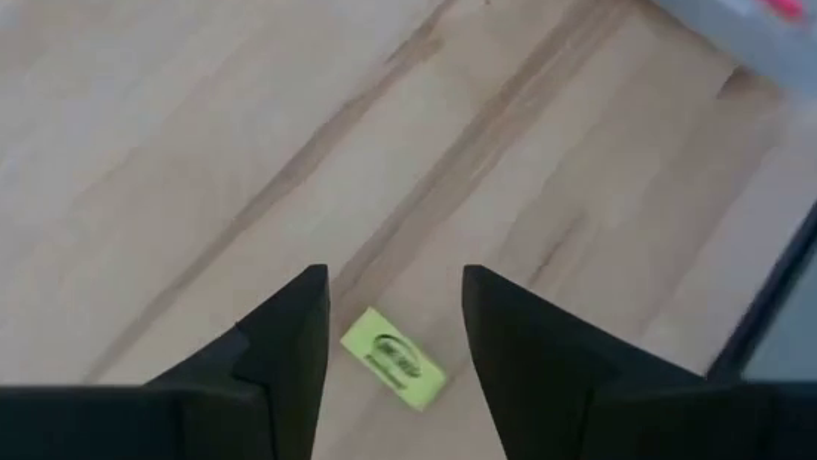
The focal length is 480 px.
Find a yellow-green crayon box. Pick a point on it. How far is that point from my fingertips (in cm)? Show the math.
Where the fingertips would meet: pixel (399, 288), depth ≈ 11.0 cm
Yellow-green crayon box: pixel (375, 342), depth ≈ 19.8 cm
Forward = object depth - fingertip depth = 19.8 - 11.0 = 8.8 cm
Right of the fingertips ≈ -0.2 cm
Down from the fingertips ≈ 3.8 cm
Total distance = √(forward² + right² + down²) = √(8.8² + (-0.2)² + 3.8²) = 9.6 cm
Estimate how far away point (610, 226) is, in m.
0.238
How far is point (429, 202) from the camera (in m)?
0.214
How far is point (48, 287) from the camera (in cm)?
17.4
